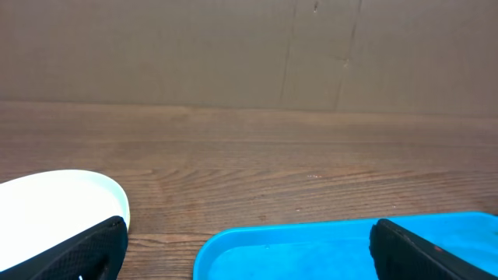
Question: The distance from the gripper fingertips to the plate at (54, 205) is what? A rough figure will do.
Answer: approx. 311 mm

